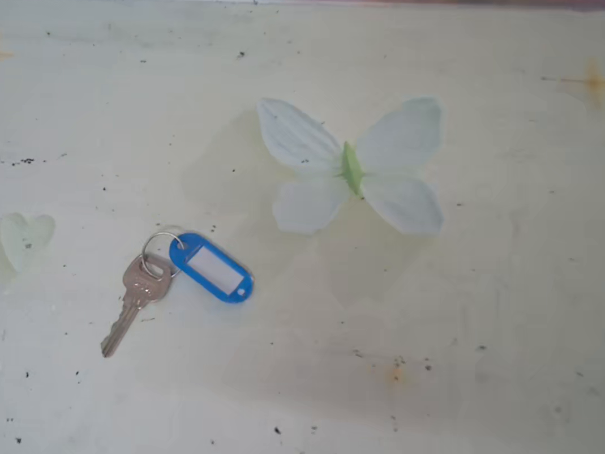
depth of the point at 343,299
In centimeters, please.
20cm, roughly.
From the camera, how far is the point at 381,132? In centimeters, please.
It's 24cm away.
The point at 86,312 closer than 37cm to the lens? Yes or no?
yes
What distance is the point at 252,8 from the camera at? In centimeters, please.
About 27cm from the camera.
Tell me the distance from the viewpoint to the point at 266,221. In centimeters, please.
It's 21cm away.
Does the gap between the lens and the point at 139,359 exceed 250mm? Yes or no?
no
